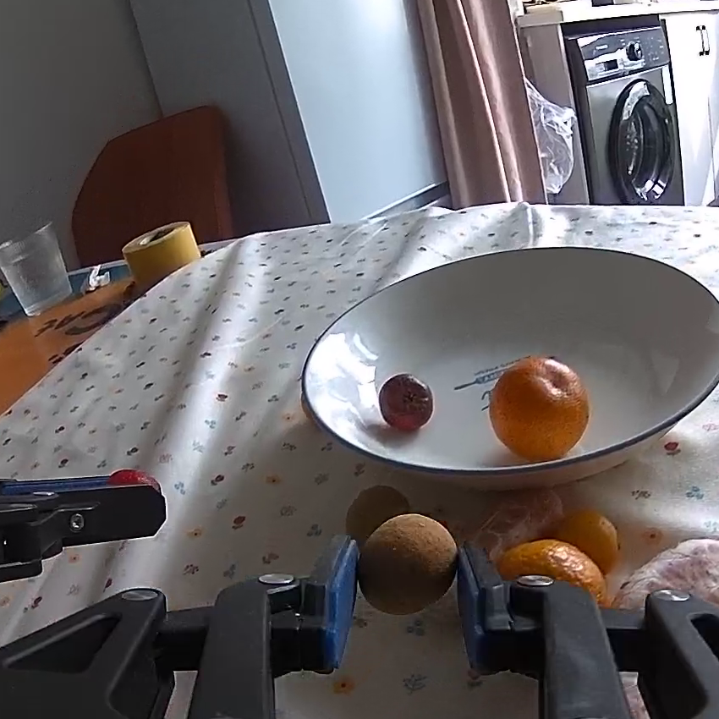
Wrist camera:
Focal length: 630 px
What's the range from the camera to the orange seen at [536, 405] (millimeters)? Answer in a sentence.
From the lens, the orange seen at [536, 405] is about 250 mm away.
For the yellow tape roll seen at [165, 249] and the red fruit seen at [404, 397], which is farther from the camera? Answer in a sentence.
Comparing the red fruit seen at [404, 397] and the yellow tape roll seen at [165, 249], the more distant object is the yellow tape roll.
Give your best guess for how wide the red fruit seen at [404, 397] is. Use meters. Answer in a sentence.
The red fruit seen at [404, 397] has a width of 0.027 m.
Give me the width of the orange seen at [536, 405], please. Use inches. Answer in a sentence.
The true width of the orange seen at [536, 405] is 1.6 in.
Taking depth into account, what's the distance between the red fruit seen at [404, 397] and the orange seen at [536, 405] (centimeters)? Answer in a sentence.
The Euclidean distance from the red fruit seen at [404, 397] to the orange seen at [536, 405] measures 7.1 cm.
